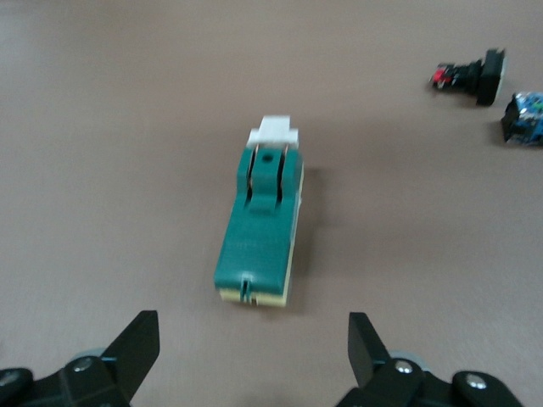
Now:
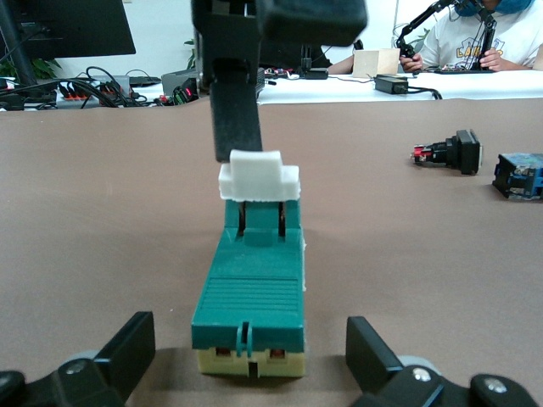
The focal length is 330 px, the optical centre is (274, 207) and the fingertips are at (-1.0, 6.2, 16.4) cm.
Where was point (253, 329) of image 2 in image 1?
[250, 285]
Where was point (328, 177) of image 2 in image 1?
[343, 106]
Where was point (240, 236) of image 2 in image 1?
[248, 203]
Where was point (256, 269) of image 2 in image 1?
[256, 238]
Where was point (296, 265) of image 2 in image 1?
[285, 235]
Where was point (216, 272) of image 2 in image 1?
[229, 239]
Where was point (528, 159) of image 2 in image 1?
[538, 104]
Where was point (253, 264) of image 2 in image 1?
[254, 233]
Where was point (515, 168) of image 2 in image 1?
[519, 115]
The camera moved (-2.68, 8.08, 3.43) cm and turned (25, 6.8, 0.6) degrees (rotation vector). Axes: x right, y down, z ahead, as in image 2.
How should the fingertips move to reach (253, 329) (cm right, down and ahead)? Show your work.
Match in image 1: (250, 285)
Lens distortion: small
Without the rotation = (250, 285) rotated by (-25, -6.8, -0.6) degrees = (201, 472)
Disparity in y = 472 - 329 = 143 px
Pixels from centre = 472 - 207 = 265 px
Depth = (focal length * move down - pixels from centre * move ahead) / disparity = (330 * 8.08 - 265 * 3.43) / 143 = (2666.4 - 908.95) / 143 = 1757.45 / 143 = 12.3 cm
Right of the camera = (x - centre x) * depth / focal length = (253 - 274) * 12.3 / 330 = -0.8 cm
Down from the camera = (y - centre y) * depth / focal length = (329 - 207) * 12.3 / 330 = 4.5 cm
Offset = (right, down, depth) - fingertips = (-0.8, 4.5, 12.3) - (-1.0, 6.2, 16.4) = (0.2, -1.7, -4.1) cm
Between the fingers? no
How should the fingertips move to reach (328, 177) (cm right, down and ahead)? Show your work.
Match in image 1: (343, 106)
Lens distortion: small
Without the rotation = (343, 106) rotated by (-25, -6.8, -0.6) degrees = (300, 253)
Disparity in y = 253 - 177 = 76 px
Pixels from centre = 253 - 207 = 46 px
Depth = (focal length * move down - pixels from centre * move ahead) / disparity = (330 * 8.08 - 46 * 3.43) / 76 = (2666.4 - 157.78) / 76 = 2508.62 / 76 = 33.0 cm
Right of the camera = (x - centre x) * depth / focal length = (328 - 274) * 33.0 / 330 = 5.4 cm
Down from the camera = (y - centre y) * depth / focal length = (177 - 207) * 33.0 / 330 = -3.0 cm
Offset = (right, down, depth) - fingertips = (5.4, -3.0, 33.0) - (-1.0, 6.2, 16.4) = (6.4, -9.2, 16.6) cm
Between the fingers? no
